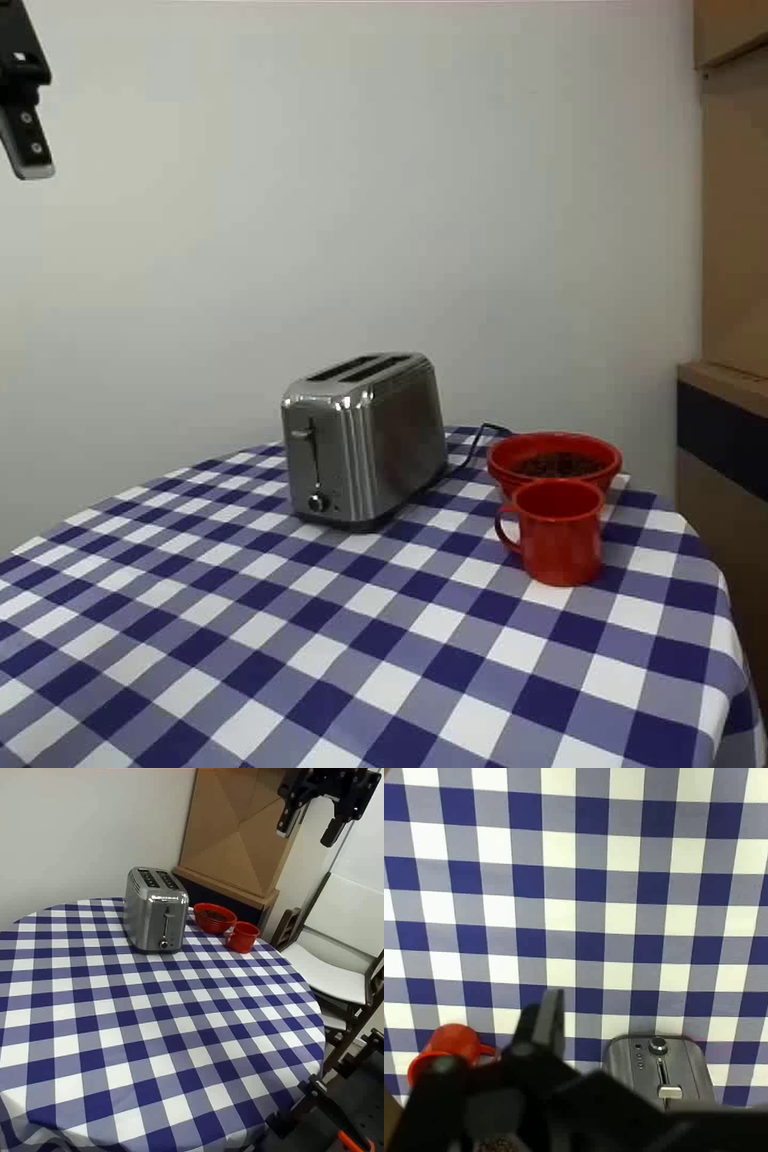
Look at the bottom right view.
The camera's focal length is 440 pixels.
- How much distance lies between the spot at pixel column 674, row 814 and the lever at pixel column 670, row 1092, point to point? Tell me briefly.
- About 33.8 cm apart.
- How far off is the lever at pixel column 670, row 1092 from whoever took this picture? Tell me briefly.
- Roughly 52.4 cm.
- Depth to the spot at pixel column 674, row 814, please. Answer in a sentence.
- I'd estimate 52.7 cm.
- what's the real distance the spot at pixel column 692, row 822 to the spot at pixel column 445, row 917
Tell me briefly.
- ~34.5 cm
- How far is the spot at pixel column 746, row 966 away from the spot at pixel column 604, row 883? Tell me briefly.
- Close to 23.5 cm.
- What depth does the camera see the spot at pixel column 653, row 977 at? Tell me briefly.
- 62.2 cm, roughly.
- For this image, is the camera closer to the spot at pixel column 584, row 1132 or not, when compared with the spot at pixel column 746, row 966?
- Yes.
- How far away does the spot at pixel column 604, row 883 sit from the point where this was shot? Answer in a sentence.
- I'd estimate 56.8 cm.
